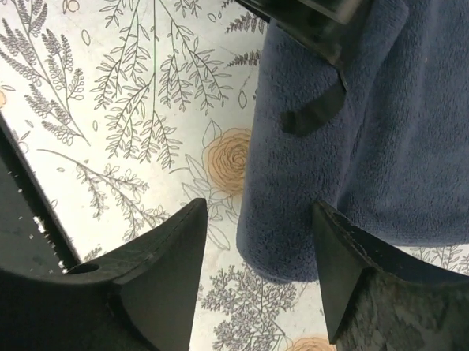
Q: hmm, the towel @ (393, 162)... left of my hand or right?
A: Right, no doubt.
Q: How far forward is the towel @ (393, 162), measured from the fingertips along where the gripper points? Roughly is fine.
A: Looks like 4 centimetres.
